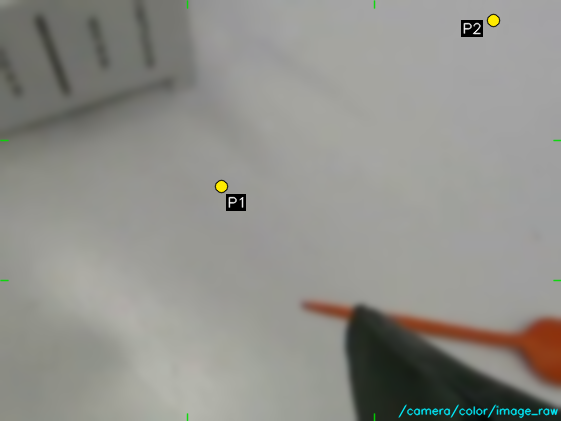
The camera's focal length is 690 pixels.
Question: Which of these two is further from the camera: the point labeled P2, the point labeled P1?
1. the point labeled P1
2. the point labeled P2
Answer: 2

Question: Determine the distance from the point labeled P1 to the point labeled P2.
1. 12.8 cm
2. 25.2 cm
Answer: 2

